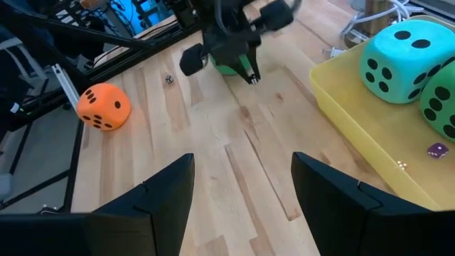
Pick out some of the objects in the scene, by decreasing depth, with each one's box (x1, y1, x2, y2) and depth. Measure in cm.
1. yellow plastic tray: [311, 44, 455, 210], 30.9 cm
2. small purple die: [427, 143, 449, 159], 27.3 cm

